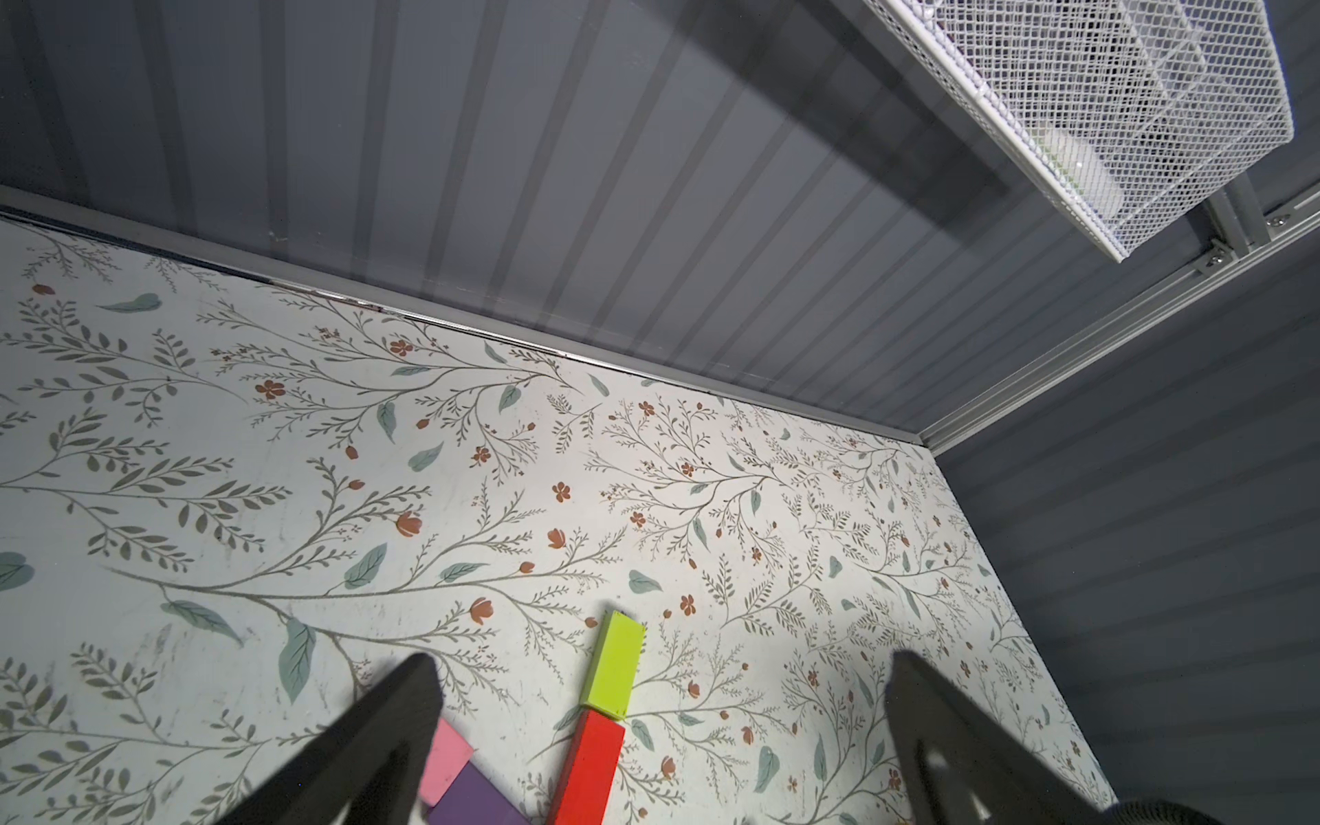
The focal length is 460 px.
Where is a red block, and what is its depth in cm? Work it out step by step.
Pixel: (598, 737)
Edges: (564, 765), (612, 779)
Apparent span = √((612 − 564)² + (779 − 765)²) = 50 px
Actual span ≈ 3.1 cm
Distance = focal length × actual span / apparent span = 460 × 3.1 / 50 = 28.5 cm
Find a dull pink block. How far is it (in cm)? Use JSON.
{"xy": [451, 751], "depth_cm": 25.2}
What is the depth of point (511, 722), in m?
0.286
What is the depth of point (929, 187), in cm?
45.5
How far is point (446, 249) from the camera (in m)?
0.416
